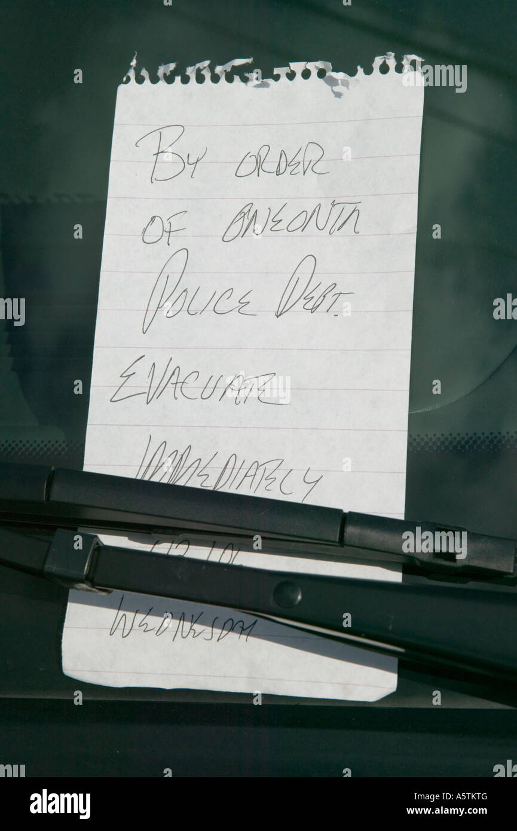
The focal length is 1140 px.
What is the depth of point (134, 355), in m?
0.240
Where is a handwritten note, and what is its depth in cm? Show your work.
Position in the image: (252, 348)
Endpoints: (212, 687), (287, 69)
Size in pixels = sqrt((287 - 212)**2 + (687 - 69)**2) = 623 px
Physical size ~ 13.0 cm
Depth = focal length * physical size / size in pixels = 1140 * 13.0 / 623 = 23.8 cm
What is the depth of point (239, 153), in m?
0.243
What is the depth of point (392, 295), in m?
0.235
